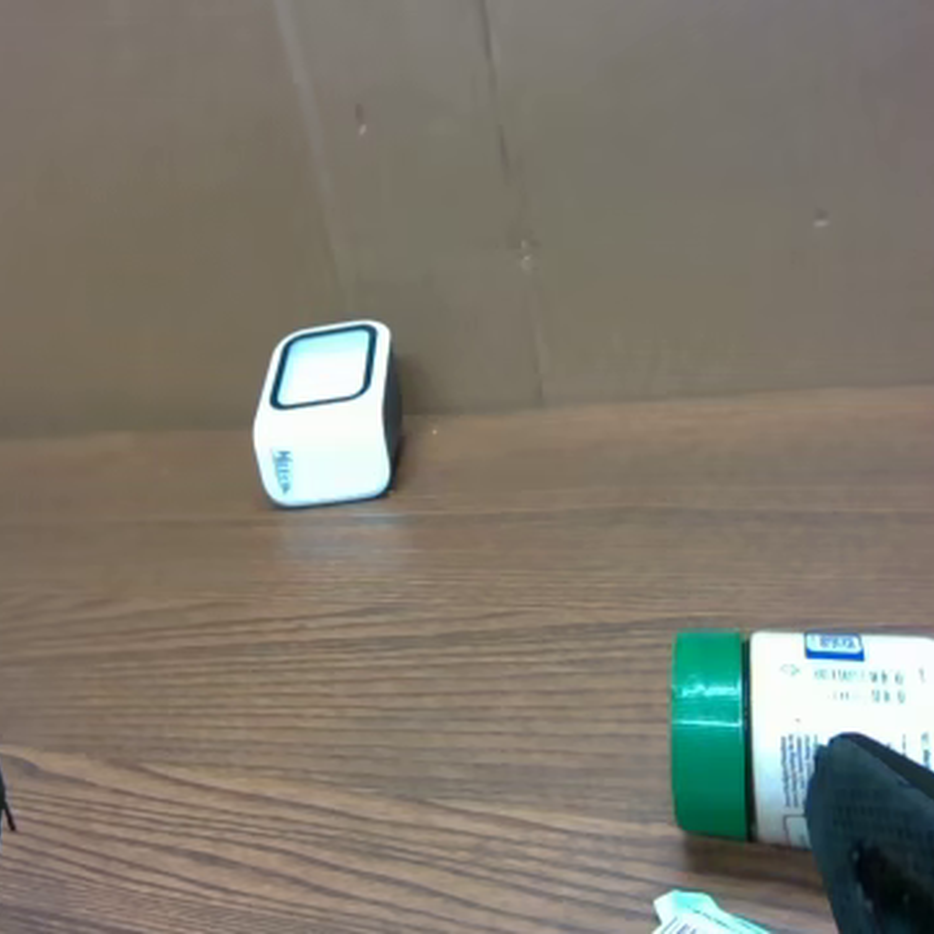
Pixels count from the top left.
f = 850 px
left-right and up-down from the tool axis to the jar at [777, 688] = 11.1 cm right / 9.8 cm down
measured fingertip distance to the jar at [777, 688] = 20.0 cm
